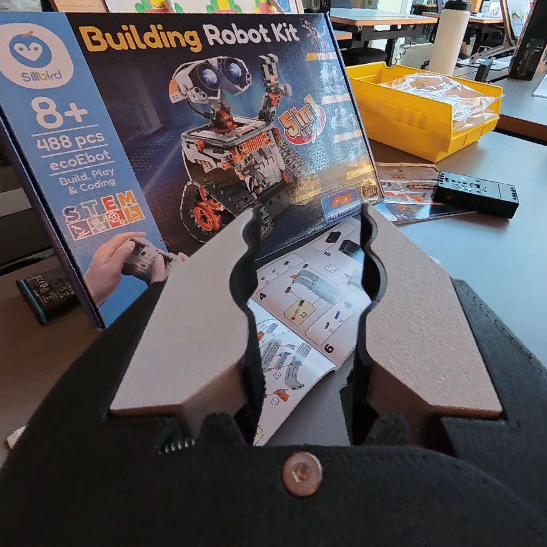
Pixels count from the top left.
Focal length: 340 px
Distance from camera to the point at (42,339): does it exceed 10cm? (Y/N)
=> Y
How far does the kit box at pixel (155,143) sit from the booklet at pixel (302,307)?
=> 18.3cm or so.
Which one is more distant from the lens: the booklet at pixel (302,307) or the point at (186,357)?
=> The more distant is the booklet at pixel (302,307).
The point at (419,406) is how far from the camera?
=> That's 6.3cm.
From the camera's point of view, is the point at (481,45) more than 200cm away? (Y/N)
=> Y
From the camera, how far is the point at (457,435)?
=> 5.8cm or so.
